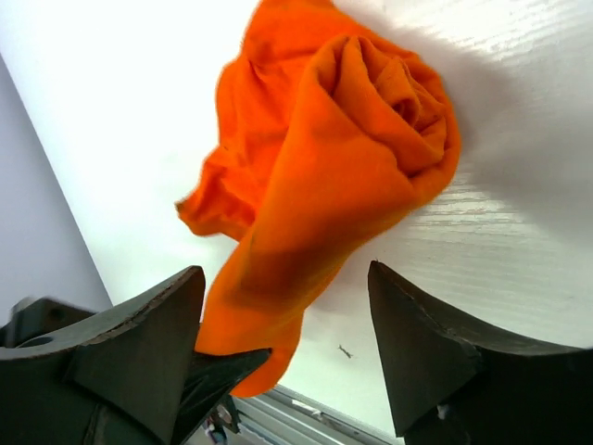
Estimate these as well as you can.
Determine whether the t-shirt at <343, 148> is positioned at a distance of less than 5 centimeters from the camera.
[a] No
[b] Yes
[a] No
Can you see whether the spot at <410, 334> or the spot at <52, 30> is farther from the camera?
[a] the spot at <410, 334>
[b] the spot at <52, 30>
[b] the spot at <52, 30>
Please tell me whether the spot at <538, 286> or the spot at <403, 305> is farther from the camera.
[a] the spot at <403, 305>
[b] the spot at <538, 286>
[b] the spot at <538, 286>
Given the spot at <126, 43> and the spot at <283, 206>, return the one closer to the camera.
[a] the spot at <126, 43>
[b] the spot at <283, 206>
[b] the spot at <283, 206>
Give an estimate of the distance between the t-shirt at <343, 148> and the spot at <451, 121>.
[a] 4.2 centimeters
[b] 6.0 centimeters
[b] 6.0 centimeters
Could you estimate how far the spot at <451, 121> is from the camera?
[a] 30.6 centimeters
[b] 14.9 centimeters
[b] 14.9 centimeters
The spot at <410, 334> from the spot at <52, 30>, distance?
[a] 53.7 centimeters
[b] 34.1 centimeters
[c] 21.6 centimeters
[a] 53.7 centimeters
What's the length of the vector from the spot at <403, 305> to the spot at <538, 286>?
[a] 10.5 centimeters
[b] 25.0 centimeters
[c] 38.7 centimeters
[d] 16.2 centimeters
[a] 10.5 centimeters
